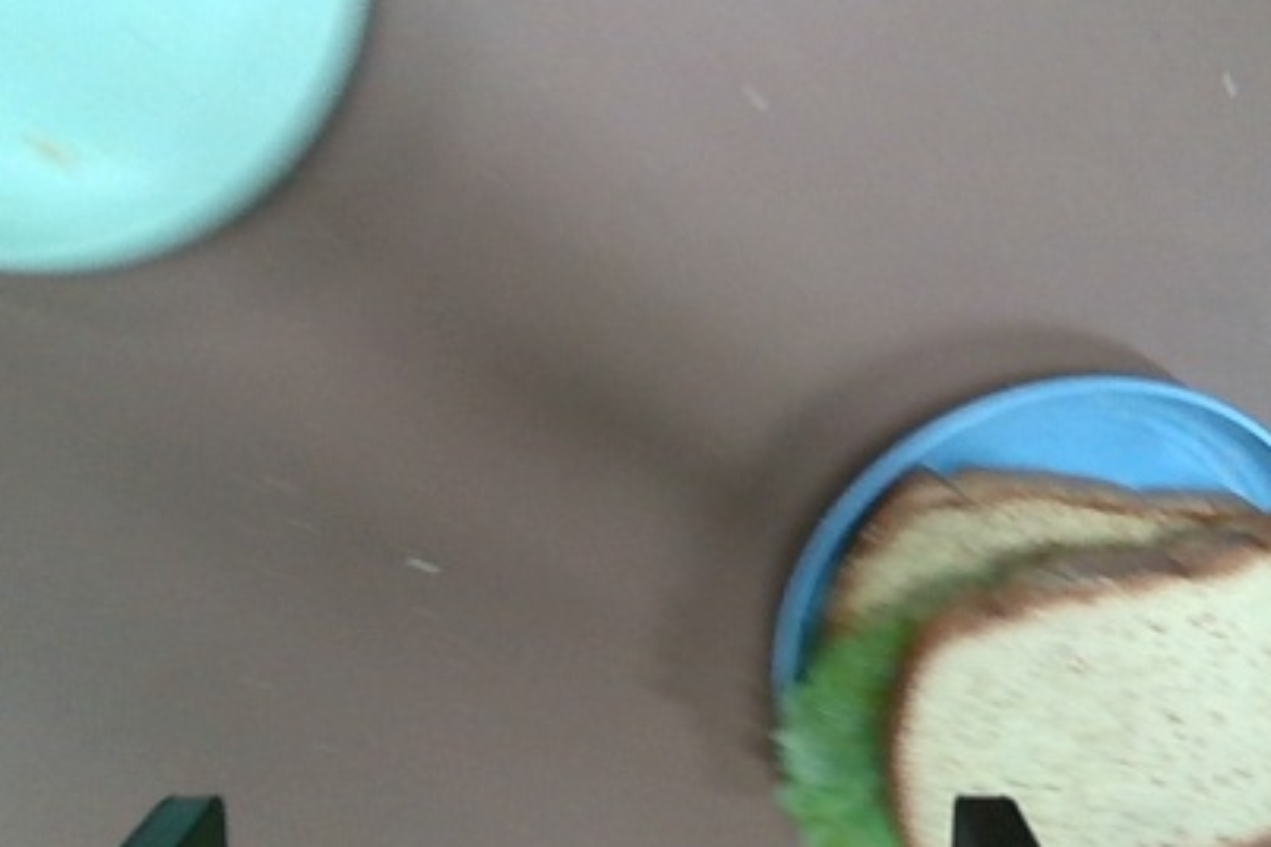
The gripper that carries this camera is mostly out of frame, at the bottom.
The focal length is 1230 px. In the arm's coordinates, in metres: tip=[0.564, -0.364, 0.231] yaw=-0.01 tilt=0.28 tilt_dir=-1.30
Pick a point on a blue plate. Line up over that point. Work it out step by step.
Blue plate: pixel (1234, 428)
Going straight down, the gripper lands at: (575, 293)
Offset right in the picture ≈ 0.218 m
Offset up in the picture ≈ -0.054 m
Picture right, in the arm's axes = (cos(yaw), sin(yaw)) = (cos(-0.01), sin(-0.01)) = (1.000, -0.010)
Picture up, in the arm's axes = (-sin(yaw), cos(yaw)) = (0.010, 1.000)
Move = offset right · picture right + offset up · picture up = 0.218 · (1.000, -0.010) + (-0.054) · (0.010, 1.000) = (0.217, -0.056) m
New position = tip + move = (0.564, -0.364) + (0.217, -0.056) = (0.781, -0.420) m
Distance to move = √(0.217² + (-0.056)²) = 0.224 m
Lined up before the move (within 0.02 m)? 0.224 ≥ 0.02, so no
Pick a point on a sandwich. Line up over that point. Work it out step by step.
Sandwich: pixel (1101, 677)
Going straight down, the gripper lands at: (575, 293)
Offset right in the picture ≈ 0.161 m
Offset up in the picture ≈ -0.118 m
Picture right, in the arm's axes = (cos(yaw), sin(yaw)) = (cos(-0.01), sin(-0.01)) = (1.000, -0.010)
Picture up, in the arm's axes = (-sin(yaw), cos(yaw)) = (0.010, 1.000)
Move = offset right · picture right + offset up · picture up = 0.161 · (1.000, -0.010) + (-0.118) · (0.010, 1.000) = (0.160, -0.120) m
New position = tip + move = (0.564, -0.364) + (0.160, -0.120) = (0.724, -0.484) m
Distance to move = √(0.160² + (-0.120)²) = 0.200 m
Lined up before the move (within 0.02 m)? 0.200 ≥ 0.02, so no
